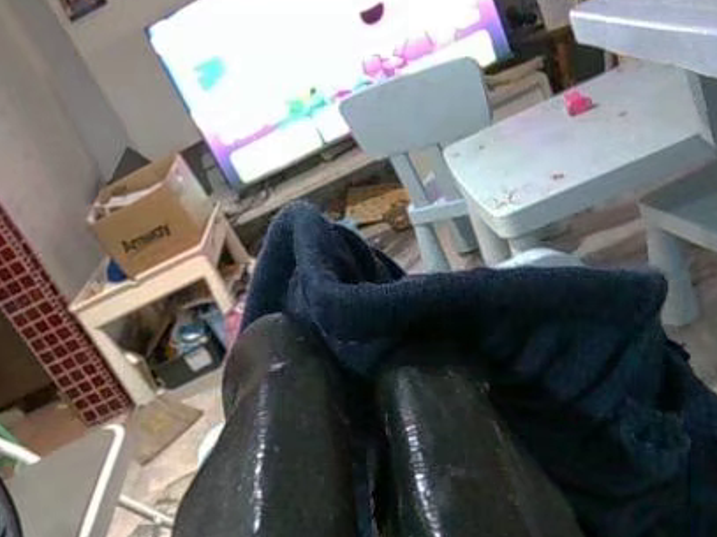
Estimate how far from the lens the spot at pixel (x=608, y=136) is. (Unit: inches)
48.7 inches
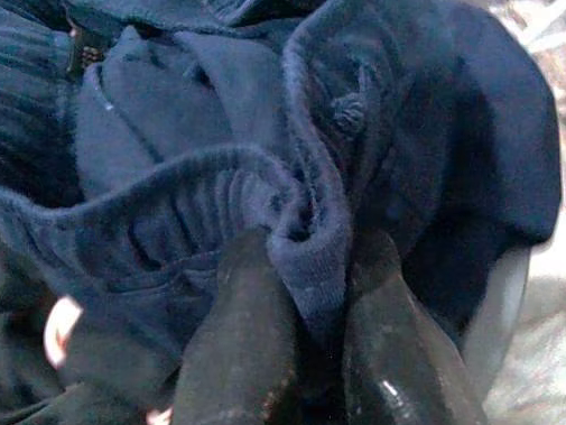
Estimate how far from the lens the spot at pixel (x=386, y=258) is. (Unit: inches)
2.9 inches
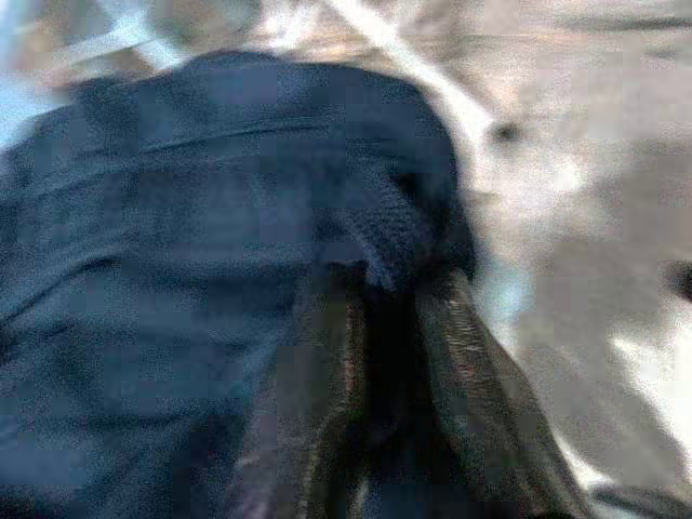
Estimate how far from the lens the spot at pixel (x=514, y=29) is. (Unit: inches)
32.6 inches
